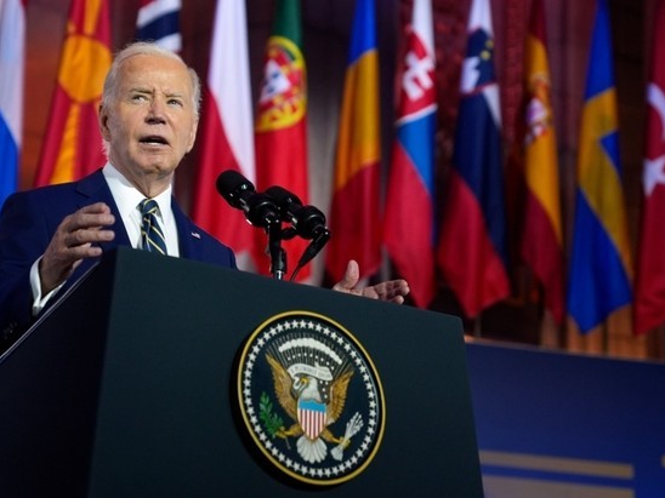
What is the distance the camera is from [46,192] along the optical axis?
7.25 feet

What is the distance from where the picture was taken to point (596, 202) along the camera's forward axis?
6397mm

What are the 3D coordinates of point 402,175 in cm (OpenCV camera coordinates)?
(38, -40, 601)

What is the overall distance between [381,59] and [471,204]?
1.25m

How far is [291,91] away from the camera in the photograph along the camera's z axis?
5831 millimetres

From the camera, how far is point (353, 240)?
5872mm

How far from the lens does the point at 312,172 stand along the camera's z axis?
648 centimetres

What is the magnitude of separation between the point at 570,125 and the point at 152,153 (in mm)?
5071

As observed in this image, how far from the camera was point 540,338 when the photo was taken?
6567mm

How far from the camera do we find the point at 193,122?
2437 millimetres

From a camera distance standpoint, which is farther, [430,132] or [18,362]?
[430,132]

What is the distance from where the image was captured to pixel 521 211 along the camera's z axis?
6390mm

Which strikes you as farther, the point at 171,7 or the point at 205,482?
the point at 171,7

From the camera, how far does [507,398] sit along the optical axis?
5.87m

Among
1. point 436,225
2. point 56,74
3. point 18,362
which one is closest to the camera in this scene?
point 18,362

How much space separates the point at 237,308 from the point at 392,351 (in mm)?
262

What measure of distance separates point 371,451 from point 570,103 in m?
5.94

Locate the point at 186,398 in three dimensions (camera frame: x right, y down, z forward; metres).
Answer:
(-0.18, 0.18, 1.37)

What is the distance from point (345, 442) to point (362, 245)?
4.40 meters

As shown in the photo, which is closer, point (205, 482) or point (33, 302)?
point (205, 482)

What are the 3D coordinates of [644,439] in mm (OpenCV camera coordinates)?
(1698, 1035, 6019)

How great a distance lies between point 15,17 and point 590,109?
130 inches

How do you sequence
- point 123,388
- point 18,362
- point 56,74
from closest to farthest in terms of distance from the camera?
point 123,388
point 18,362
point 56,74
